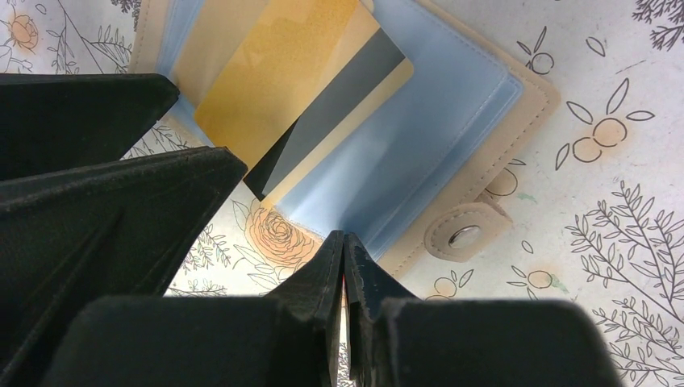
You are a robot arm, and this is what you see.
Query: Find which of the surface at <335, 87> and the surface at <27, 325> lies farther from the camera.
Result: the surface at <335, 87>
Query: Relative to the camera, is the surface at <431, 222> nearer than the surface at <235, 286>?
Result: yes
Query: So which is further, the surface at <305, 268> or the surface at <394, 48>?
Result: the surface at <394, 48>
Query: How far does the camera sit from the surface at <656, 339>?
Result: 12.8cm
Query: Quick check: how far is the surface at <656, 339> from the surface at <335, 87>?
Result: 15.1cm
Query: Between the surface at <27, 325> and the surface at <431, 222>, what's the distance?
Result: 12.6cm
